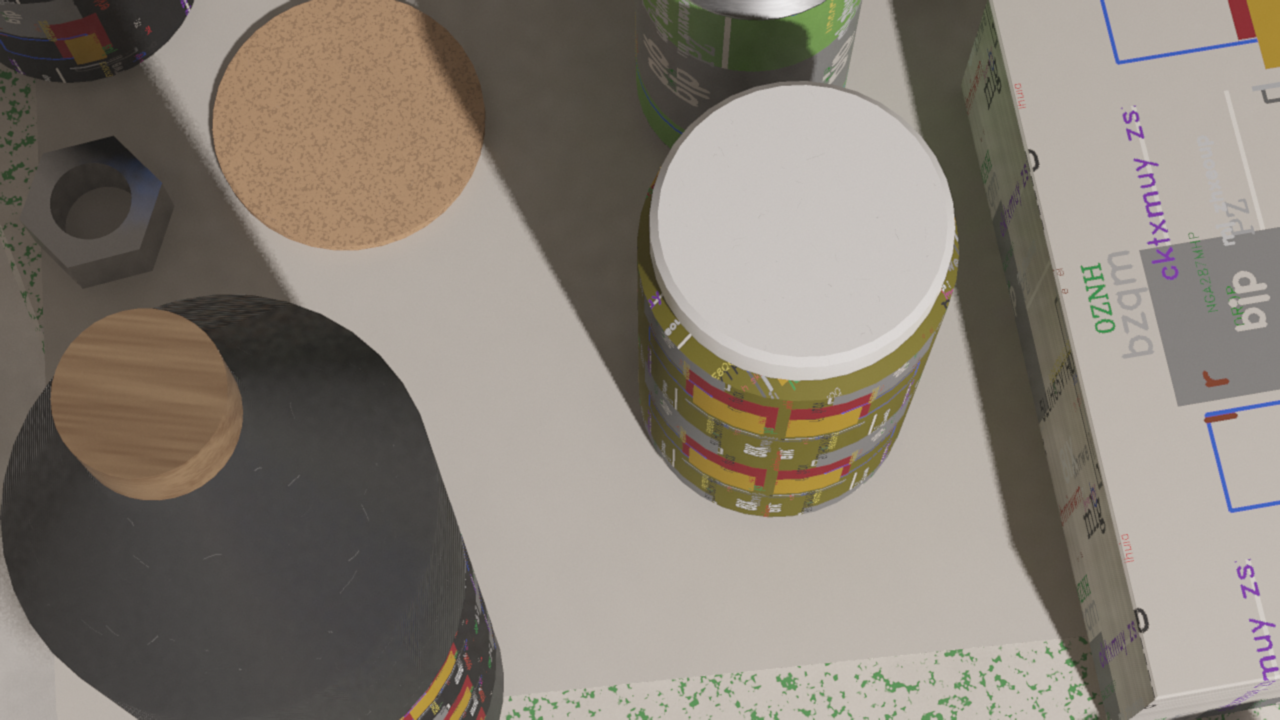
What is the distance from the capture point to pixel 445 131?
2.452 ft

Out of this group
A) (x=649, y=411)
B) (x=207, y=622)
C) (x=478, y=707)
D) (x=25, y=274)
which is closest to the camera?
(x=207, y=622)

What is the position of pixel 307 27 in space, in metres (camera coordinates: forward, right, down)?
(0.758, -0.106, -0.106)

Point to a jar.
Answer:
[789, 294]

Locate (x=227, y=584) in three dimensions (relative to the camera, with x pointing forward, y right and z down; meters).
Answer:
(0.438, -0.076, 0.041)

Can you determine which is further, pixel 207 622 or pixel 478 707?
pixel 478 707

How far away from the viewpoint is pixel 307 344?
1.528ft

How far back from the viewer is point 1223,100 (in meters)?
0.683

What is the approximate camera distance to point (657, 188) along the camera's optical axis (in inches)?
23.00

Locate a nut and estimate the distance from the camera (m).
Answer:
[84,176], 0.735 m

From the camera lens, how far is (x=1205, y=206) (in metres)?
0.674

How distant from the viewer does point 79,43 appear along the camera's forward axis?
2.378ft

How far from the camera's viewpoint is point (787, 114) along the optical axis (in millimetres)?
589

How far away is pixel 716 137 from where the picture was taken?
1.926ft

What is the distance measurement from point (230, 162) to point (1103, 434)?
284 mm

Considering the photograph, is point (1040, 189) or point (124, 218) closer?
point (1040, 189)

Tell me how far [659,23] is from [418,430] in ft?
0.729

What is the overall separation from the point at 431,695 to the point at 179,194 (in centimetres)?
25.2

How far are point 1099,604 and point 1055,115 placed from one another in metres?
0.141
